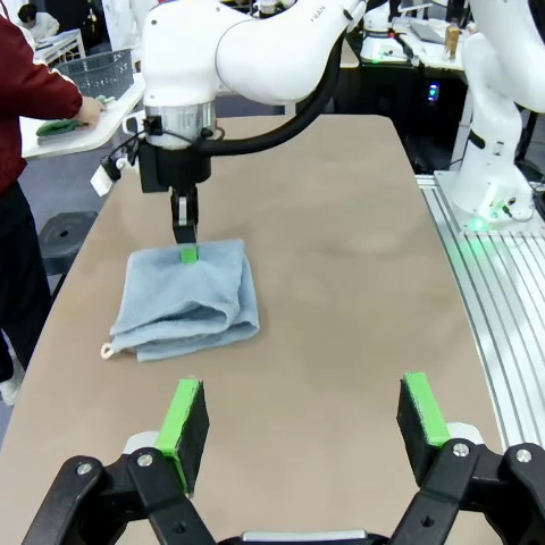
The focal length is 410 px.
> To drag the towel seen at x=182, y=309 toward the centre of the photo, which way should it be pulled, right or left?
Right.
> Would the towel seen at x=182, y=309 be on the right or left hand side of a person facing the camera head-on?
Right.
